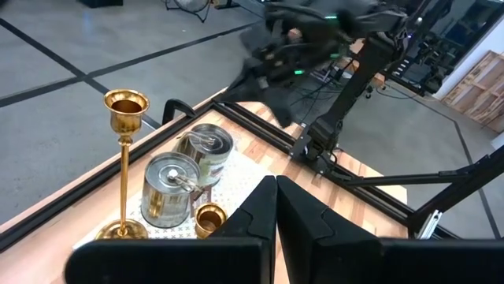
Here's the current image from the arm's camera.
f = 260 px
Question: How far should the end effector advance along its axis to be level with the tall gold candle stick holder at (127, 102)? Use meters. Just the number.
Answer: 0.11

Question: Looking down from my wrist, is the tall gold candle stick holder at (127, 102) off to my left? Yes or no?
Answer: yes

